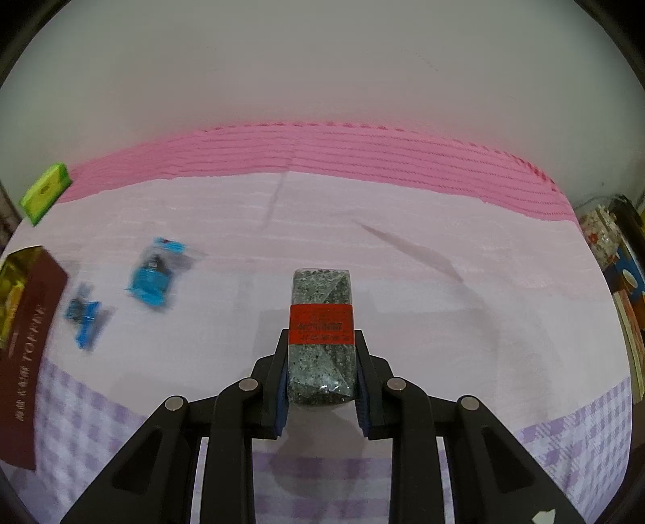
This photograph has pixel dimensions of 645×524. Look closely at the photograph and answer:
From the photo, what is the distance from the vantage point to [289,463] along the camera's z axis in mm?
103

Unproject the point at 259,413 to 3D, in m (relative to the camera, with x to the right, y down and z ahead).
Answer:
(-0.020, 0.044, 0.069)

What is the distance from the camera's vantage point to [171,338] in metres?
0.141

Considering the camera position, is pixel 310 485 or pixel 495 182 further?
pixel 495 182

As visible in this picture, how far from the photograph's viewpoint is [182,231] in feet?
0.649

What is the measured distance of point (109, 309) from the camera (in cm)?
14.9

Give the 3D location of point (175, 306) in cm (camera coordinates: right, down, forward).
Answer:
(-10.4, 2.3, 15.5)

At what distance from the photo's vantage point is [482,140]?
31.2 centimetres

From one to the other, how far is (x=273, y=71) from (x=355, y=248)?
0.295 m

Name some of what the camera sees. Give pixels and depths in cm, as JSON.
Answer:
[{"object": "tablecloth", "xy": [403, 282], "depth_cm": 17.1}]

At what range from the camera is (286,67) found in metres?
0.258

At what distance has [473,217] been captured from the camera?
0.722ft

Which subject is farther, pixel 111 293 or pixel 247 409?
pixel 111 293

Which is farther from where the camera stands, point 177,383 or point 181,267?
point 181,267

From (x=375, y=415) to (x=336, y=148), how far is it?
0.298 meters

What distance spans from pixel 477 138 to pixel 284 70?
12.74 inches

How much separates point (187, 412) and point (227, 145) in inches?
13.03

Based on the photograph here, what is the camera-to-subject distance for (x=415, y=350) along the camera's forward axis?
0.142m
